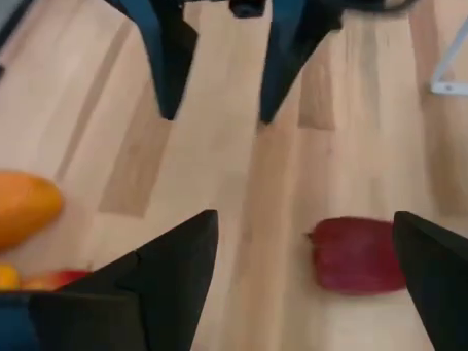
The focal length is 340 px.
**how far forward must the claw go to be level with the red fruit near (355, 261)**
0.100 meters in the pointing direction.

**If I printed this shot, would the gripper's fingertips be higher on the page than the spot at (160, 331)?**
Yes.

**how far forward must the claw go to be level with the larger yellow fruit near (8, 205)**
0.135 meters in the pointing direction.

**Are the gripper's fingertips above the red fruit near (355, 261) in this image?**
Yes.

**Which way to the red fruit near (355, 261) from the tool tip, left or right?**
For the red fruit near (355, 261), it's right.

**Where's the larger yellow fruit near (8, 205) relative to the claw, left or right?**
Pretty sure it's left.

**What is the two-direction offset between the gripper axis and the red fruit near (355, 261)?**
The gripper should go 0.045 meters right and 0.087 meters down.

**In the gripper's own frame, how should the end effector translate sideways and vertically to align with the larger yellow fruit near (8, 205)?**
Move 0.217 meters left and 0.061 meters down.

